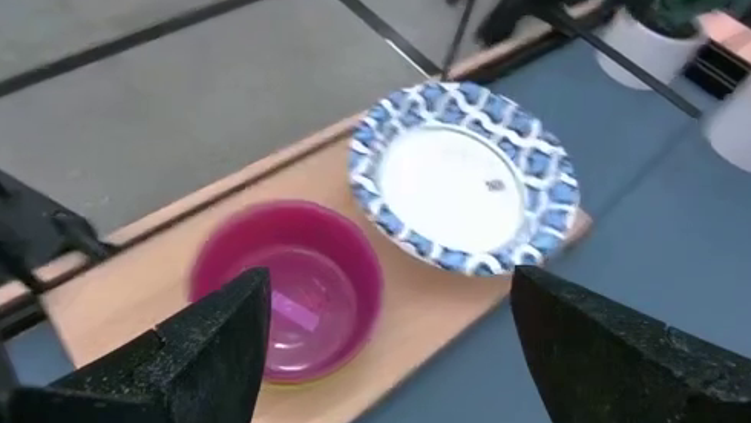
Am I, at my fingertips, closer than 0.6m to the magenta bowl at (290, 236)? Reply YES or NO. YES
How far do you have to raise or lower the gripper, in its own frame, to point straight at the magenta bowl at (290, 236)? down: 0.083m
